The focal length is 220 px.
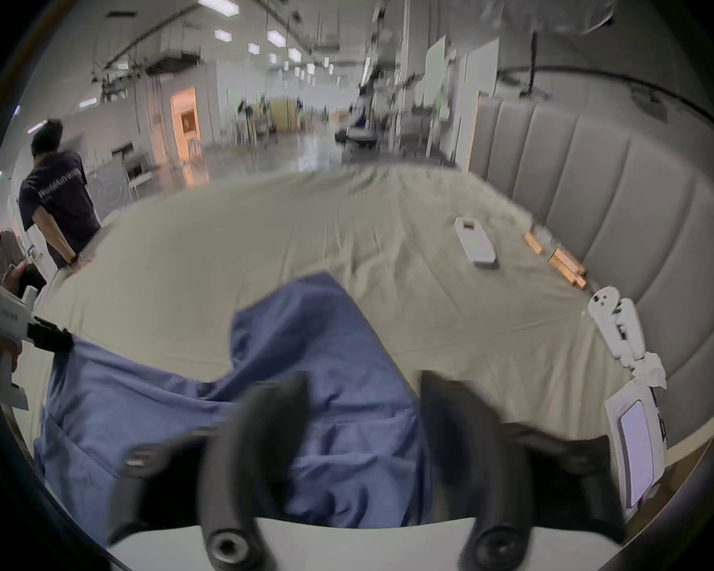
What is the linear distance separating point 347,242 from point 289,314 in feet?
0.619

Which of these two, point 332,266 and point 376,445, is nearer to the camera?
point 376,445

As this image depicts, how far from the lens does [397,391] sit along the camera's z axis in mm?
196

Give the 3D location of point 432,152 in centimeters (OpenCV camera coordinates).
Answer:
(133.3, -236.6, 339.3)

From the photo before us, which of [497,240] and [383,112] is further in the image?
[383,112]

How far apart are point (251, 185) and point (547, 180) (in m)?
0.873

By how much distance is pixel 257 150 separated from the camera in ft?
13.110

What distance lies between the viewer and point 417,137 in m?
4.081

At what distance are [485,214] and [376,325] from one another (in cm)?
42.6

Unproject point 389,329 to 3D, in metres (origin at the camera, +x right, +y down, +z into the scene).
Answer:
(0.037, 0.051, 0.255)

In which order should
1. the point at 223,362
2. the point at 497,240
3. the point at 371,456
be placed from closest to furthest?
the point at 371,456 < the point at 223,362 < the point at 497,240

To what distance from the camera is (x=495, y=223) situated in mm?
445

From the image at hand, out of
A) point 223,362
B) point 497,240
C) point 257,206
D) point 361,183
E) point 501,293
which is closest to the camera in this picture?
point 223,362

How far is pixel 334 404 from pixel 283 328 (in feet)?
0.313

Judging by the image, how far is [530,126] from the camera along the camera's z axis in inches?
15.09

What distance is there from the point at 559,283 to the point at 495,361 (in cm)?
25.0

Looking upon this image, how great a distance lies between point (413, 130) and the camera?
4.030 meters

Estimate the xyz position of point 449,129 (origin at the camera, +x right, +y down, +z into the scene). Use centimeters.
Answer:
(143.3, -243.8, 275.7)

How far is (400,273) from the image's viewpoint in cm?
32.5

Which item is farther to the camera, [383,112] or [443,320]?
[383,112]

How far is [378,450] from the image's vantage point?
159mm

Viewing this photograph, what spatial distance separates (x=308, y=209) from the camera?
487 millimetres

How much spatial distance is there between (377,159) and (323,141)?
6.841ft
